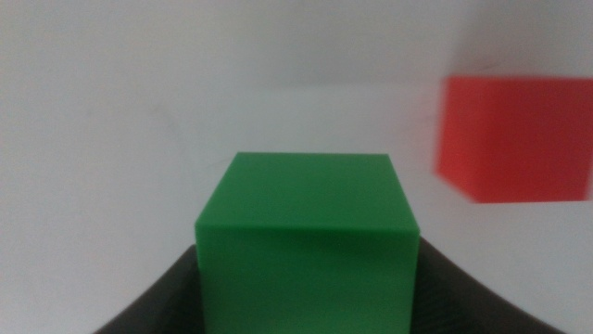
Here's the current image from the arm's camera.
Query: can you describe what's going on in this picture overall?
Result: a green block is front and center near the bottom of the view, with dark gripper parts on either side of it. off to the right there's a red block, partly cut off by the edge of the photo. the background is a plain, pale grey surface.
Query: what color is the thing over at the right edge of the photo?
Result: it's red.
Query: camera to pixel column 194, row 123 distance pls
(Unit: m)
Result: 0.21 m
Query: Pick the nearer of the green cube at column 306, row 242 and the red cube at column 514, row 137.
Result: the green cube
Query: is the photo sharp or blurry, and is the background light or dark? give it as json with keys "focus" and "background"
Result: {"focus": "blurry", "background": "light"}
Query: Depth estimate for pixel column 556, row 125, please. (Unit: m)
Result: 0.16 m
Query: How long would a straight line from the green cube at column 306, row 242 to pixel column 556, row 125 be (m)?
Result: 0.12 m
